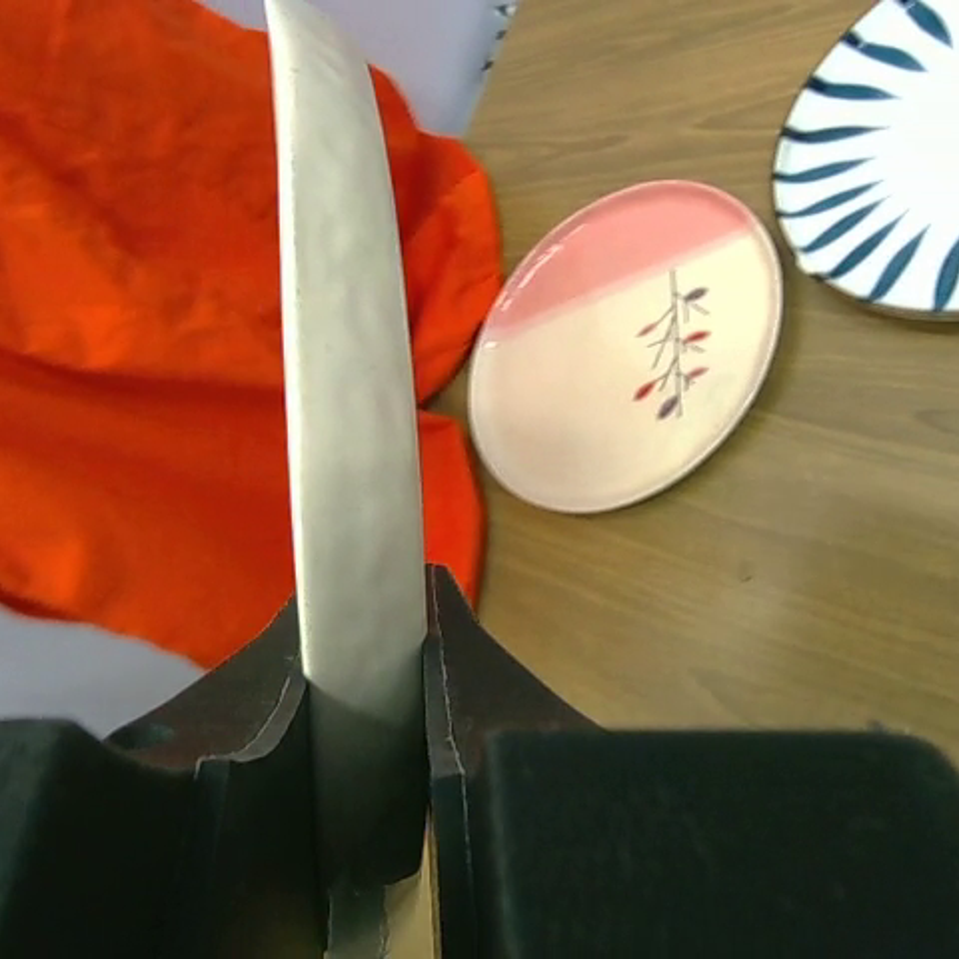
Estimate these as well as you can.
The plate at 628,340: how wide, in meters? A rough figure will do. Answer in JSON.

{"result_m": 0.21}

What's the depth to the plate at 628,340, in meters? A rough figure will do. Answer in JSON.

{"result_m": 0.46}

